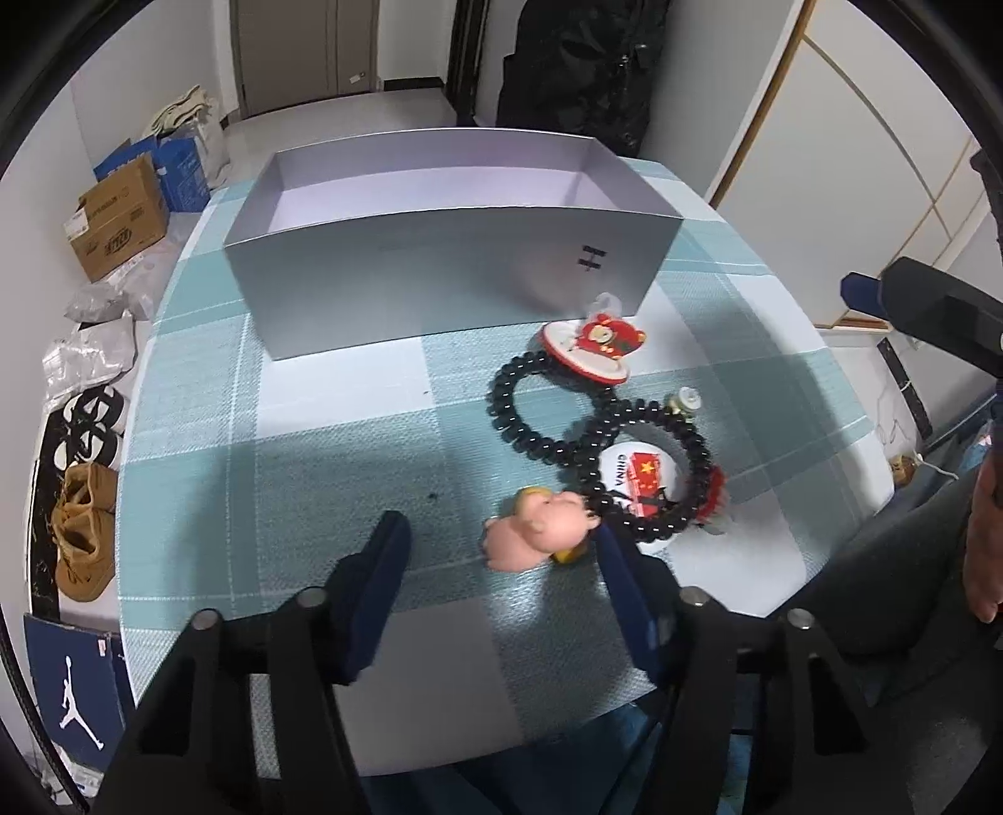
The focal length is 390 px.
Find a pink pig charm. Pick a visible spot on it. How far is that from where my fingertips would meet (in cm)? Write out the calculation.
Where the fingertips would meet: pixel (499, 528), depth ≈ 13.1 cm
Pink pig charm: pixel (548, 525), depth ≈ 10.8 cm
Forward = object depth − fingertip depth = 10.8 − 13.1 = -2.3 cm
Right of the fingertips ≈ 1.4 cm
Down from the fingertips ≈ -0.7 cm
Total distance = √(forward² + right² + down²) = √((-2.3)² + 1.4² + (-0.7)²) = 2.8 cm
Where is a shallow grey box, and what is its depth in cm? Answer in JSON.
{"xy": [409, 233], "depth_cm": 11.7}
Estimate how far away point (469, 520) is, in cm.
12.9
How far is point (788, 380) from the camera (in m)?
0.188
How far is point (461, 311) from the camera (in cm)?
15.8
